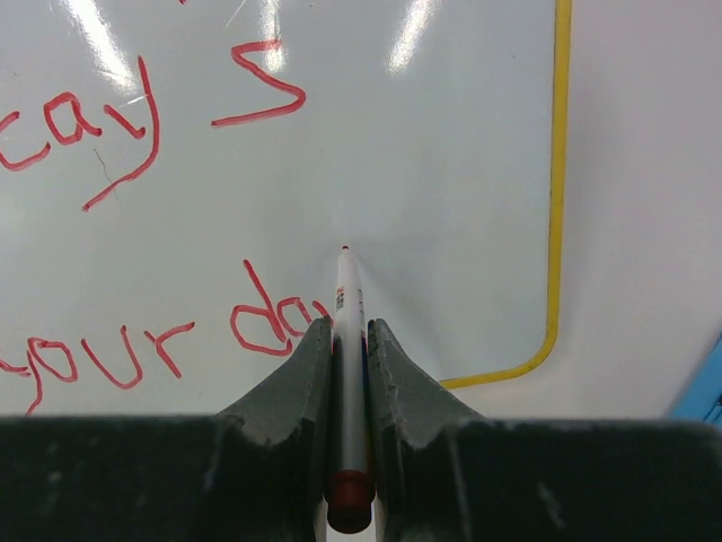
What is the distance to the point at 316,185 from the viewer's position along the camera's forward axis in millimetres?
219

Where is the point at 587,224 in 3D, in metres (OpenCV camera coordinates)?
(0.155, -0.032, 0.335)

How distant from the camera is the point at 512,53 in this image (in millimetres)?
202

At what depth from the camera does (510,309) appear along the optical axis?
10.03 inches

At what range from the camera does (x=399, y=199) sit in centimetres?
22.5

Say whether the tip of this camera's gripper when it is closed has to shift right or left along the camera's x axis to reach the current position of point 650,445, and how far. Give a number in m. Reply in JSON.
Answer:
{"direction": "right", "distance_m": 0.023}

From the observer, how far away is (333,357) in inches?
4.85

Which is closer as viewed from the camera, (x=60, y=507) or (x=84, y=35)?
(x=60, y=507)

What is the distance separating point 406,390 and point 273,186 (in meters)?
0.148

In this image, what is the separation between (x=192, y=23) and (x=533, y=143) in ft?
0.494

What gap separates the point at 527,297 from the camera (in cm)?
25.2

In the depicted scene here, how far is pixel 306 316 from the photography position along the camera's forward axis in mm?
246

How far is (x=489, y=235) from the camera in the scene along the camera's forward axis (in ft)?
0.774

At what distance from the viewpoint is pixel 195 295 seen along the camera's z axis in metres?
0.236

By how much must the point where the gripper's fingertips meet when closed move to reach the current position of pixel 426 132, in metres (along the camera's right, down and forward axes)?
(0.032, -0.077, 0.063)

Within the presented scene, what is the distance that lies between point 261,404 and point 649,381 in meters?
0.270

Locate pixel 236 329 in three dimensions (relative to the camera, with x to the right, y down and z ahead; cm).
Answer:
(-6.3, 2.9, 24.6)

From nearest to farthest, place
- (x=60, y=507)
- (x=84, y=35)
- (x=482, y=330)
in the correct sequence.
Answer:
(x=60, y=507), (x=84, y=35), (x=482, y=330)

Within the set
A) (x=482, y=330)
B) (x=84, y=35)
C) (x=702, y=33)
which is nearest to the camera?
(x=84, y=35)

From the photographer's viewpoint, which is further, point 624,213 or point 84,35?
point 624,213

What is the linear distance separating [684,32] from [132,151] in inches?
18.34

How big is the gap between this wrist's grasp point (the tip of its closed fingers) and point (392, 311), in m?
0.101

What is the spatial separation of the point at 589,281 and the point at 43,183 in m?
0.306

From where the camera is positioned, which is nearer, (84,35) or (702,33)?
(84,35)

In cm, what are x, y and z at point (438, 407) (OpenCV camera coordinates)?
(1.3, 2.3, 8.1)

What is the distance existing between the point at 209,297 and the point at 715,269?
30.7cm

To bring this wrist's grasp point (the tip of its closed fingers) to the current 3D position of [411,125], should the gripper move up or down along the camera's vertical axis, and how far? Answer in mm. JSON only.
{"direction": "up", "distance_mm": 80}
